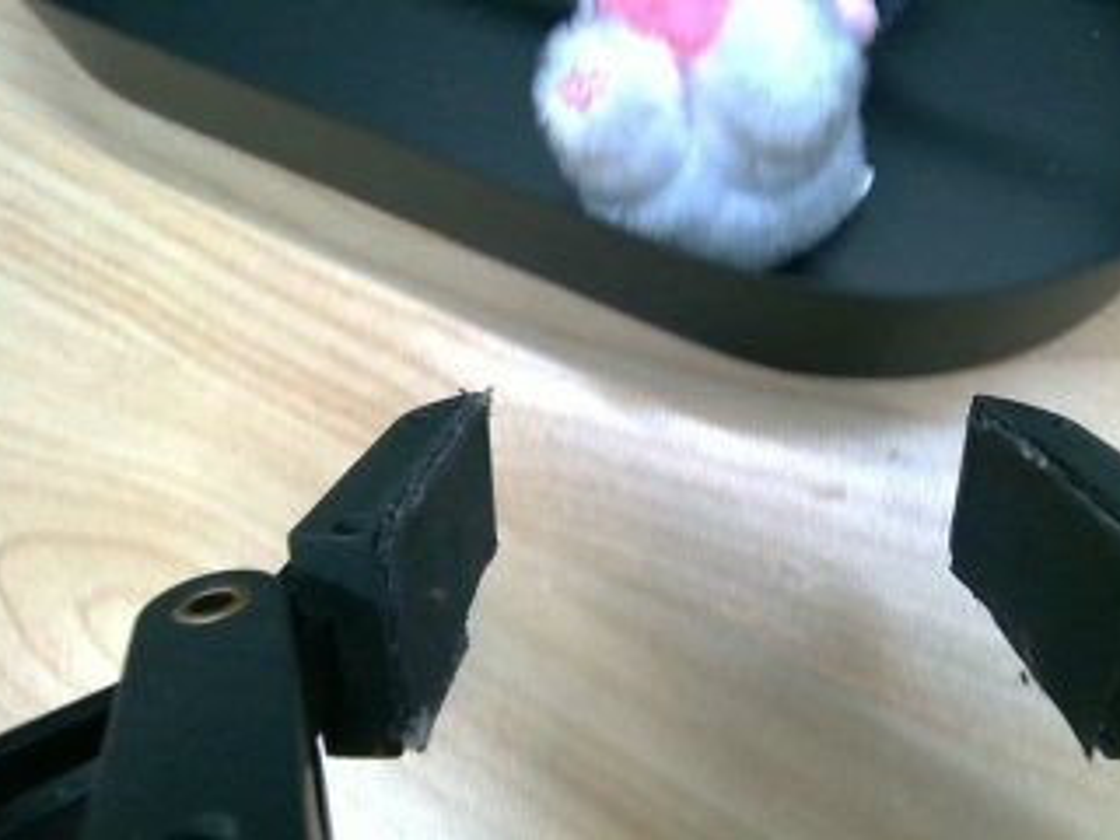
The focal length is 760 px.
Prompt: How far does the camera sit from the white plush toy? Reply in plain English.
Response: I'd estimate 11.4 centimetres.

